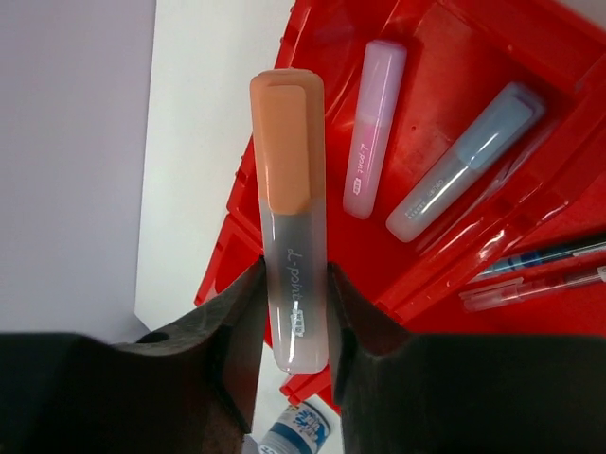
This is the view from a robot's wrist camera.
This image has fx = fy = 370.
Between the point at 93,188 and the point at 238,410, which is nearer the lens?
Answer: the point at 238,410
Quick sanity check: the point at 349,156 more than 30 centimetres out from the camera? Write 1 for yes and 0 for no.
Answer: 0
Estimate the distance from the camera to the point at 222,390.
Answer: about 7.7 centimetres
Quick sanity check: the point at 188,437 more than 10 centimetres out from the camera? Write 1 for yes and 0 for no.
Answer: 0
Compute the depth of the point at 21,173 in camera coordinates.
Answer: about 32.9 centimetres
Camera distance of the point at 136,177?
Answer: about 44.6 centimetres
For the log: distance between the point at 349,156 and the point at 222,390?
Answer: about 19.0 centimetres
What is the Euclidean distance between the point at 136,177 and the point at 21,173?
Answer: about 12.8 centimetres
